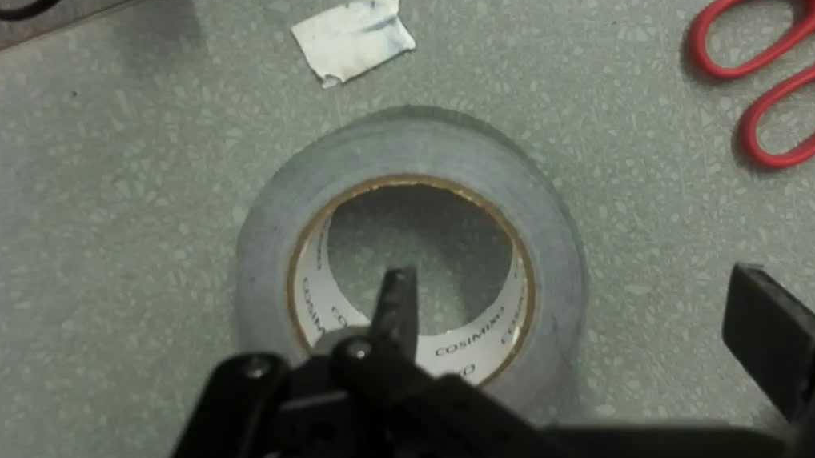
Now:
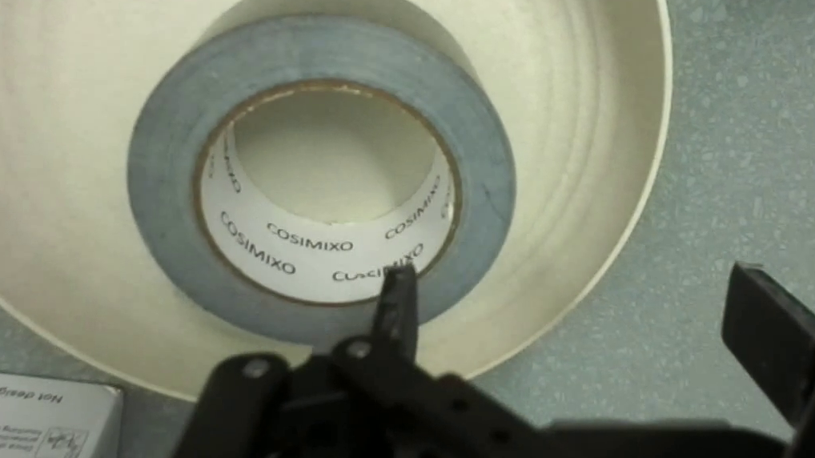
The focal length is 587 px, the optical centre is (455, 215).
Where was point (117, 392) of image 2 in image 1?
out of view
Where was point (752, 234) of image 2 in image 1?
out of view
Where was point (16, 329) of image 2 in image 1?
out of view
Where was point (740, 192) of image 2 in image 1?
out of view
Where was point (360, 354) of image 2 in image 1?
on the gripper
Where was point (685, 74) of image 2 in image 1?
out of view
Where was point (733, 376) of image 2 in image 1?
out of view
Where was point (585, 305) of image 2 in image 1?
out of view
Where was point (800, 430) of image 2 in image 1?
on the gripper
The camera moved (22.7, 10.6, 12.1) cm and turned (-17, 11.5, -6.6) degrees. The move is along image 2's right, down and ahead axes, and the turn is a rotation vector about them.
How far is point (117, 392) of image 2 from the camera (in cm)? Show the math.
Same point in image 1: out of view, so can't triangulate
Depth ≈ 28.4 cm
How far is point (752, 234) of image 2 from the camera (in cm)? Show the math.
Same point in image 1: out of view, so can't triangulate
Depth ≈ 27.1 cm
